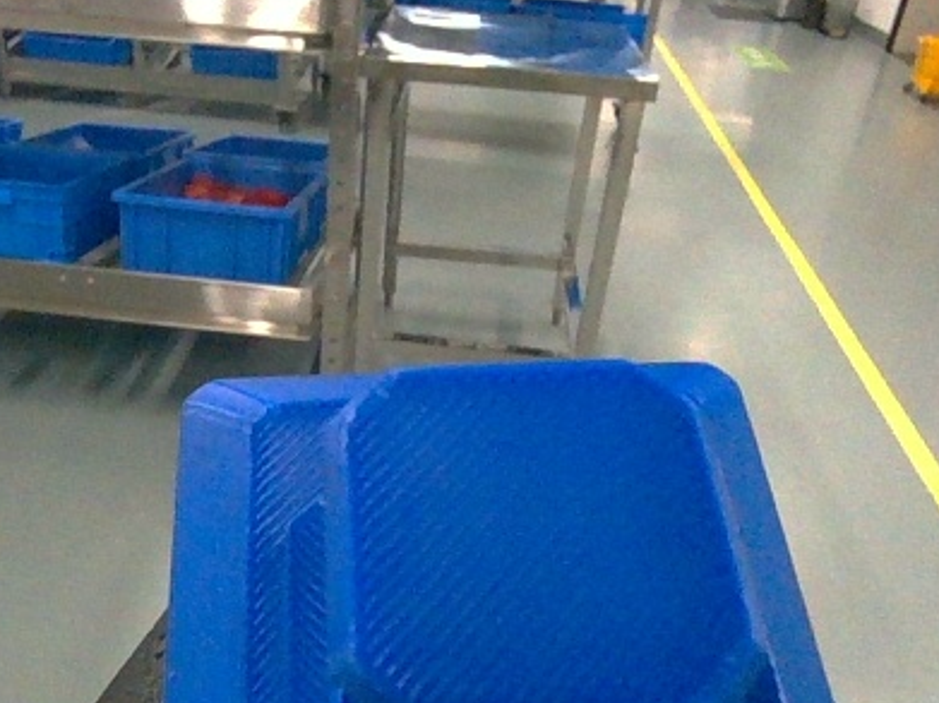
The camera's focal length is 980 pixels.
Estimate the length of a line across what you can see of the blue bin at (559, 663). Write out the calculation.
Physical size ≈ 4.8 cm
Opposite edges: (166, 663), (820, 663)
Apparent size = 820 - 166 = 654 px
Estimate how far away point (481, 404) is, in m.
0.069
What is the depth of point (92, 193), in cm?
205.2
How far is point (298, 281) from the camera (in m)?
1.978
